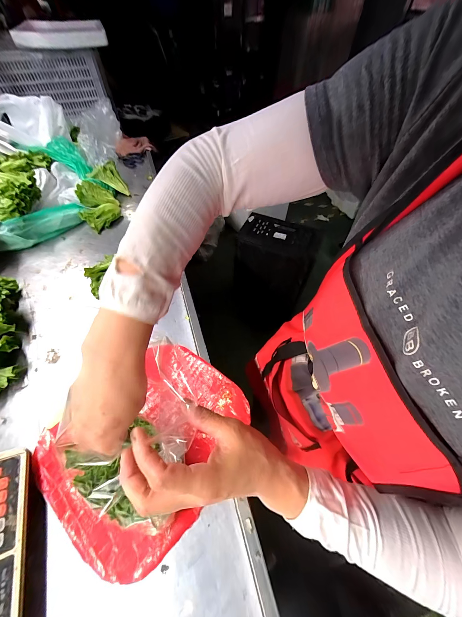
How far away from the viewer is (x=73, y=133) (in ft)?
3.525

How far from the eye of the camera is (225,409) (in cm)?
44.1

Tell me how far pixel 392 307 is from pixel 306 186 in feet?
0.431

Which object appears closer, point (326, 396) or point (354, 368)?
point (354, 368)

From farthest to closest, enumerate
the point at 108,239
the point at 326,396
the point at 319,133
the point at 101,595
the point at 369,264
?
the point at 108,239 → the point at 101,595 → the point at 326,396 → the point at 369,264 → the point at 319,133

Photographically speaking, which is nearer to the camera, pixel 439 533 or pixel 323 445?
pixel 439 533

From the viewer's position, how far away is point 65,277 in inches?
26.91

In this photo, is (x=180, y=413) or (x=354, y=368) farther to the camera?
(x=180, y=413)

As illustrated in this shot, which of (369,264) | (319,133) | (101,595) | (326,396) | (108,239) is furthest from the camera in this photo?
(108,239)

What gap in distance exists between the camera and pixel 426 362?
0.166 metres

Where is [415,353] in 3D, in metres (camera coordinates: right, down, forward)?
(0.134, 0.032, 0.168)

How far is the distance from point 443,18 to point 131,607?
684 millimetres

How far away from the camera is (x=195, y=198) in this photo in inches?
8.70

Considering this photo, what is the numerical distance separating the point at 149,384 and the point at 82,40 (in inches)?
70.99

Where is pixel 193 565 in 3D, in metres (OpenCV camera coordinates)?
(-0.057, 0.388, 0.349)

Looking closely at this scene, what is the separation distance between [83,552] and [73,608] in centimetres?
6.4

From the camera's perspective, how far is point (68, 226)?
812 millimetres

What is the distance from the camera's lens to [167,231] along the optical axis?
21.2cm

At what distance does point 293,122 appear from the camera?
199 mm

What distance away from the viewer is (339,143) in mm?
184

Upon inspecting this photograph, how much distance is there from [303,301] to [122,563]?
1.118 meters

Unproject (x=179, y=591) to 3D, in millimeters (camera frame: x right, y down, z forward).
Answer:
(-75, 408, 334)

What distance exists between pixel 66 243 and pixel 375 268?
90.0cm
